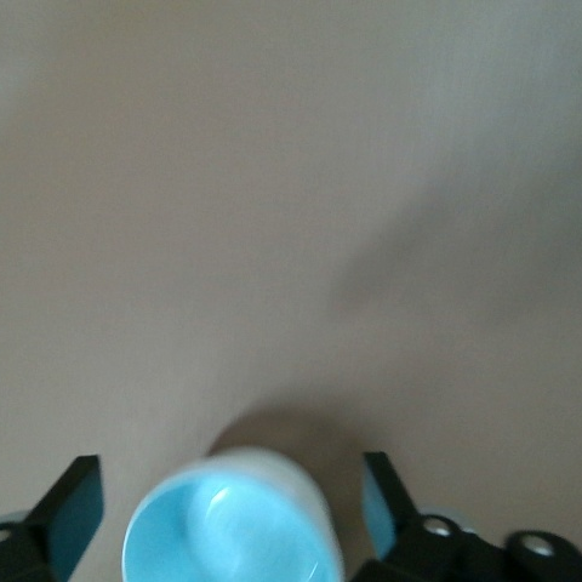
If the hand keeps moving straight where it points, how far until the fingertips are level with the blue bowl at (230, 547) (mm)?
Answer: 91 mm.
How far across, left or right, is the blue bowl at (230, 547) from the jaws (mm)?
Answer: Left: 7 mm.
